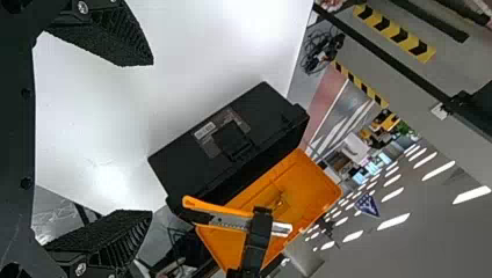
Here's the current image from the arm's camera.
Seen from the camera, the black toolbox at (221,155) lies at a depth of 523 mm.
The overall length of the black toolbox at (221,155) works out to 334 mm.
